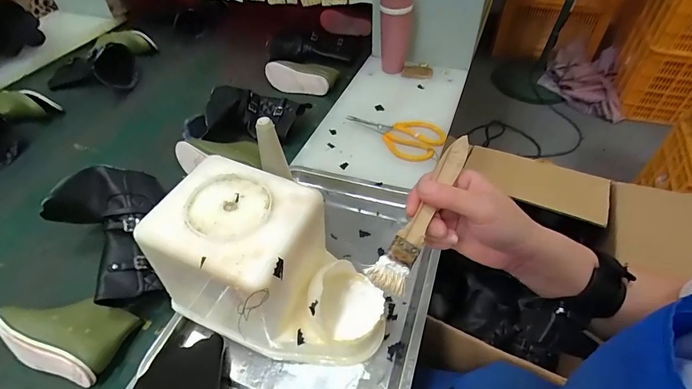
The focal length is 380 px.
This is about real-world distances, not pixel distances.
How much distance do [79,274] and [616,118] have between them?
2699 mm

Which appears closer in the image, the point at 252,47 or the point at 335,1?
the point at 335,1

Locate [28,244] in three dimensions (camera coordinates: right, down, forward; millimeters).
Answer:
(-530, 83, 629)

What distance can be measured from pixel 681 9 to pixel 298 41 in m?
2.013

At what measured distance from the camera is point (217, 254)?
33.7 centimetres

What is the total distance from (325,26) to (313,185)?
80.2 cm

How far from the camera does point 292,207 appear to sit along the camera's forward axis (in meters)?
0.380

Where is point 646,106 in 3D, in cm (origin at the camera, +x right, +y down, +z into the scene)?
(170.2, -49.6, 213.5)

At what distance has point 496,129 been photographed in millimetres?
2101

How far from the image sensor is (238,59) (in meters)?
1.165

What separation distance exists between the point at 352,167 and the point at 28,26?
1.051 metres

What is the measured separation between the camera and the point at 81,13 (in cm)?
121.7

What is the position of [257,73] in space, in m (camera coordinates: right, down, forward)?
(-0.281, -0.383, 1.195)

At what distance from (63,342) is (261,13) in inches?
34.46

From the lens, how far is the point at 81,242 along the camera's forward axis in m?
0.619

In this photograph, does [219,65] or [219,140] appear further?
[219,65]

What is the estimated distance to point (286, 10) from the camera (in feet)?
3.246

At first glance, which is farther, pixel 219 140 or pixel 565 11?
pixel 565 11

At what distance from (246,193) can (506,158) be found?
2.475ft

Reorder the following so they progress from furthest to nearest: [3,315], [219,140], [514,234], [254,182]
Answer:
[219,140], [3,315], [254,182], [514,234]

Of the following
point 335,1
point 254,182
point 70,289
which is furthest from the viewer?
point 335,1

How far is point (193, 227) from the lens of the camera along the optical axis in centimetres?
35.5

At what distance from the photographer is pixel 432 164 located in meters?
0.674
